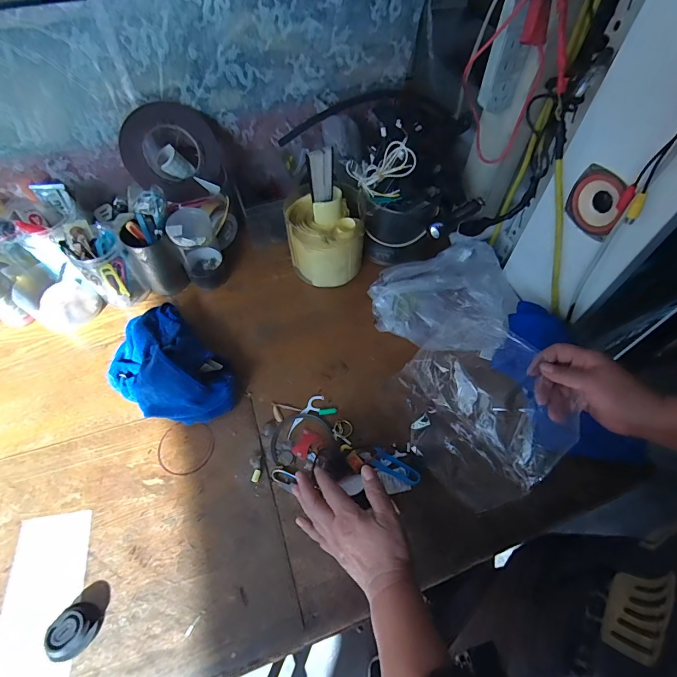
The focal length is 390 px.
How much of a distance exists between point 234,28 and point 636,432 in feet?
2.313

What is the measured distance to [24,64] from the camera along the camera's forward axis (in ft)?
1.625

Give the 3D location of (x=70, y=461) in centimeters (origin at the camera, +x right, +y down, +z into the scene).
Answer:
(-35.3, 16.2, 51.0)

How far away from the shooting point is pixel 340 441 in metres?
0.521

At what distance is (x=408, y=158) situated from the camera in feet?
1.663

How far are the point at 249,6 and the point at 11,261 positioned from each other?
50.7cm

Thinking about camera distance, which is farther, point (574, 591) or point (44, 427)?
point (44, 427)

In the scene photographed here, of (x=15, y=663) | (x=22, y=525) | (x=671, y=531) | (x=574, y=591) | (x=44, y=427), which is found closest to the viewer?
(x=671, y=531)

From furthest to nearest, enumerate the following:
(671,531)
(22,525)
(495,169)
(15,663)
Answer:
(495,169)
(22,525)
(15,663)
(671,531)

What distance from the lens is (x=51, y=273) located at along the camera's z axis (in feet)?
2.029

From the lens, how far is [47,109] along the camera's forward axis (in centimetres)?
54.1

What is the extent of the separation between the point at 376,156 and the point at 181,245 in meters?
0.318

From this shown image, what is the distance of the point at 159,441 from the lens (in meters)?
0.525

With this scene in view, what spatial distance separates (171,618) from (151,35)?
0.718 m

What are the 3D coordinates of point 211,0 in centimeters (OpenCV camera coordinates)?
(-16.7, -44.7, 51.2)

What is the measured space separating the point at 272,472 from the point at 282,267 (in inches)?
13.66

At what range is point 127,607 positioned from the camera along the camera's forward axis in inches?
16.79

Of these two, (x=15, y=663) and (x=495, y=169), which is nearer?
(x=15, y=663)

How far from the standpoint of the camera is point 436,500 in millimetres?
475

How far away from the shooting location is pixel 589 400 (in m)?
0.387

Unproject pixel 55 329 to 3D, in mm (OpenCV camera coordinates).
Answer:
(-447, -14, 612)

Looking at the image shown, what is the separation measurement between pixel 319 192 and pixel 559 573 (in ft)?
1.834

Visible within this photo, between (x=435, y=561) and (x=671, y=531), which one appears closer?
(x=671, y=531)
